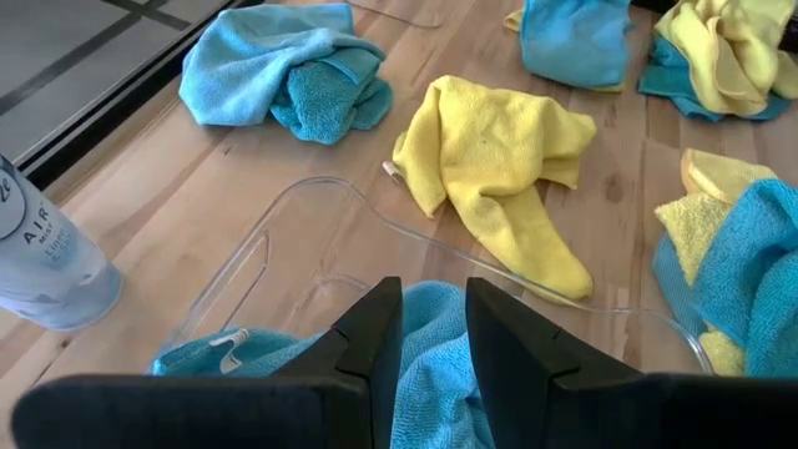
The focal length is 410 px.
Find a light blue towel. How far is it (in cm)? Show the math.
Location: (575, 51)
Opposite edges: (520, 44), (626, 44)
Span in pixels = 626 - 520 = 106 px
True span ≈ 12.4 cm
Distance = focal length × true span / span in pixels = 410 × 12.4 / 106 = 48.0 cm
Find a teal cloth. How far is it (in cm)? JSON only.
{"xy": [666, 74], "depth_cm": 51.2}
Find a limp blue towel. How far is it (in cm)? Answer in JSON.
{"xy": [439, 412], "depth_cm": 23.5}
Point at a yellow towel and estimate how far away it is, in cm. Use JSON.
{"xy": [491, 139], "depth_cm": 38.2}
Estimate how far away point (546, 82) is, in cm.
49.6
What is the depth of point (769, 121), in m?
0.504
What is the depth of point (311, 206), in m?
0.363
